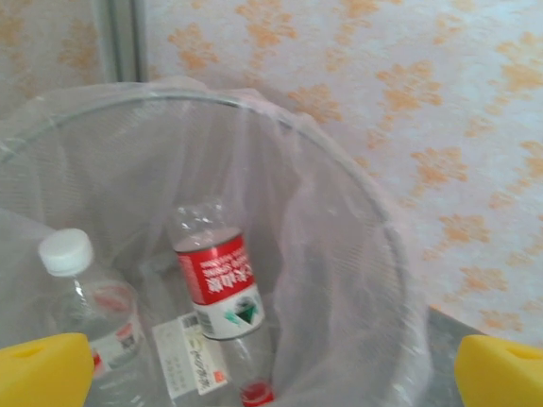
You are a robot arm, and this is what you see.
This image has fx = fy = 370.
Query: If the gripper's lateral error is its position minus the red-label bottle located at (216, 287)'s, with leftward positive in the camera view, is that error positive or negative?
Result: negative
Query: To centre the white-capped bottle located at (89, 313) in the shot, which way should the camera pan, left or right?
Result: left
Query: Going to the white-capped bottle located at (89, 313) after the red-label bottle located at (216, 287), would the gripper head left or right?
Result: left
